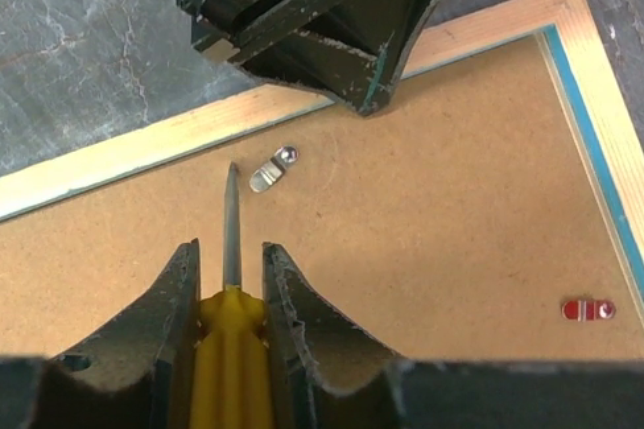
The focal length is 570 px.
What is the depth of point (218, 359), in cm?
10.3
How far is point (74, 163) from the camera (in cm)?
21.4
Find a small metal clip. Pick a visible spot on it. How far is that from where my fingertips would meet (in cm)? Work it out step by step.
Where the fingertips would meet: at (233, 256), depth ≈ 15.0 cm
Small metal clip: at (264, 177), depth ≈ 22.5 cm
Forward = object depth - fingertip depth = 22.5 - 15.0 = 7.5 cm
Right of the fingertips ≈ 1.1 cm
Down from the fingertips ≈ -2.2 cm
Total distance = sqrt(forward^2 + right^2 + down^2) = sqrt(7.5^2 + 1.1^2 + (-2.2)^2) = 7.9 cm
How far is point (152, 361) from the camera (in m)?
0.075
